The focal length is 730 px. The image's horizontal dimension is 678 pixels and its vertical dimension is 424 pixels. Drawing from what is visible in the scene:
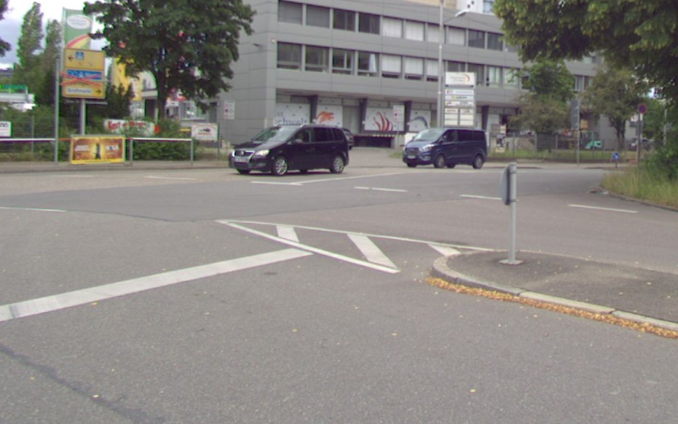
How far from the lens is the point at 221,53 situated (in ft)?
103

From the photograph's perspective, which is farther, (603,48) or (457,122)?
(457,122)

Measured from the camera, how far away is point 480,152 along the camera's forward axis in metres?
35.8

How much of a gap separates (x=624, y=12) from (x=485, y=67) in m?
50.0

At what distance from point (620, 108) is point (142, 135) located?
40.3 m

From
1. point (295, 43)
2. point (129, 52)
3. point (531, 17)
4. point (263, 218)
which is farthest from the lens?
point (295, 43)

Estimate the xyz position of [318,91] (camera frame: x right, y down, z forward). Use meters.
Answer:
(-1.57, -9.25, 57.63)

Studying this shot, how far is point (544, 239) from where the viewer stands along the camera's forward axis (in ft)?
33.1

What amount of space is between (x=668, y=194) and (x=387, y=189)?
23.5 feet

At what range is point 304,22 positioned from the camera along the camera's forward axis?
185ft

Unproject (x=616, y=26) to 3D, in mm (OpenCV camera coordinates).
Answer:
(7757, -5000, 19161)

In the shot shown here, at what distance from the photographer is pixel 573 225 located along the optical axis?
1217 cm

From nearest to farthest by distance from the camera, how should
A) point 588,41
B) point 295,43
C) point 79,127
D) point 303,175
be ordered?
point 588,41
point 303,175
point 79,127
point 295,43

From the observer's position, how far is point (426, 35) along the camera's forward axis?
63.1 m

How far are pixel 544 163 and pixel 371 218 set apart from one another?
3839 centimetres

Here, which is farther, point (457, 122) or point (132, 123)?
point (457, 122)

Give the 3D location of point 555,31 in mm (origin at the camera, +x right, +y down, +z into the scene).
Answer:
(6628, -5341, 21265)

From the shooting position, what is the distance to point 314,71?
2374 inches

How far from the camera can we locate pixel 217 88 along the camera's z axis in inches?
1288

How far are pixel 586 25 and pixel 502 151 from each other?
25029 mm

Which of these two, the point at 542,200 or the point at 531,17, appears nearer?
the point at 542,200

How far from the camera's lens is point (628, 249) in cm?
938

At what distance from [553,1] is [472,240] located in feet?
34.6
